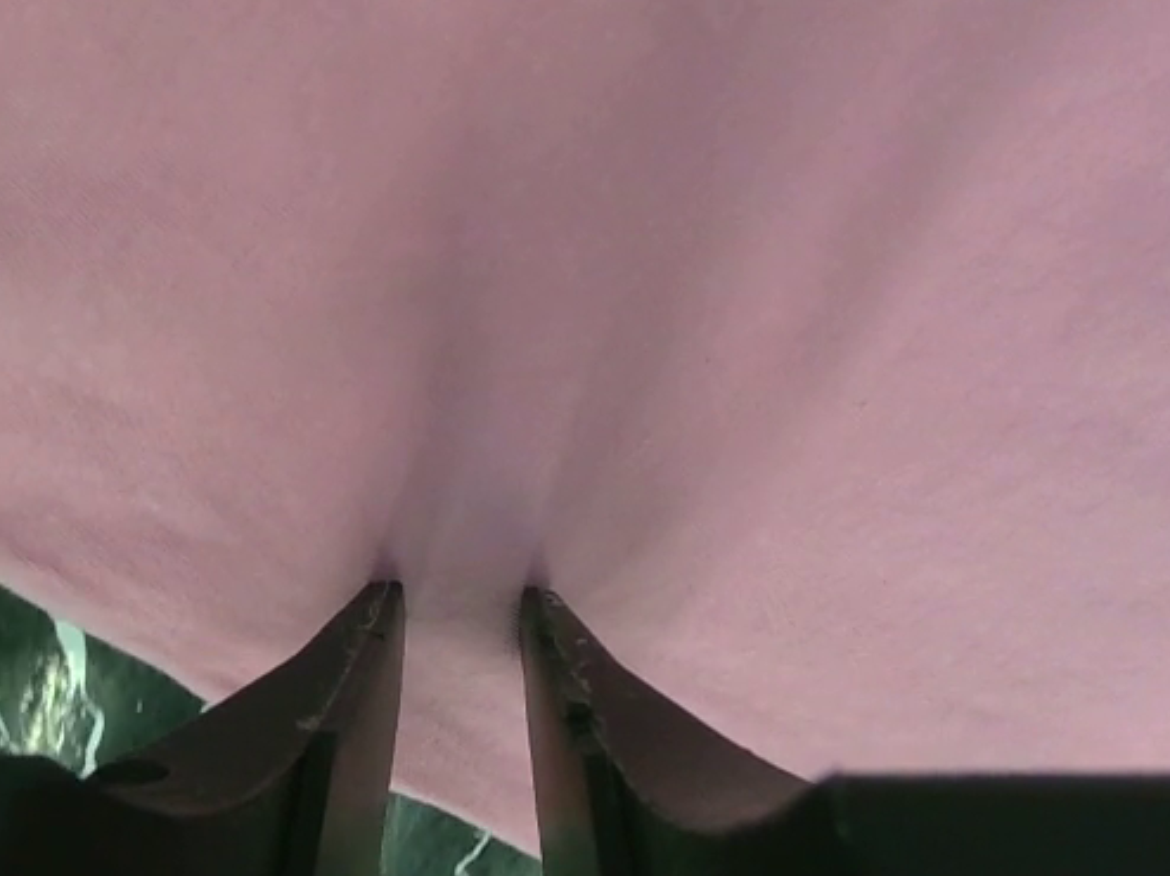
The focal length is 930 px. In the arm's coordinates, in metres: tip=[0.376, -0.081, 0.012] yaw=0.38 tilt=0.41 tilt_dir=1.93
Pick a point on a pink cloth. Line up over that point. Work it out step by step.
Pink cloth: pixel (740, 278)
Where the gripper would land: (456, 607)
Gap right in the image ≈ 0.039 m
Gap up in the image ≈ 0.054 m
Image right, in the arm's axes = (cos(yaw), sin(yaw)) = (cos(0.38), sin(0.38)) = (0.929, 0.371)
Image up, in the arm's axes = (-sin(yaw), cos(yaw)) = (-0.371, 0.929)
Move = gap right * image right + gap up * image up = 0.039 * (0.929, 0.371) + 0.054 * (-0.371, 0.929) = (0.016, 0.065) m
New position = tip + move = (0.376, -0.081) + (0.016, 0.065) = (0.392, -0.016) m
Distance to move = sqrt(0.016^2 + 0.065^2) = 0.067 m
Lined up before the move (within 0.02 m)? 0.067 >= 0.02, so no
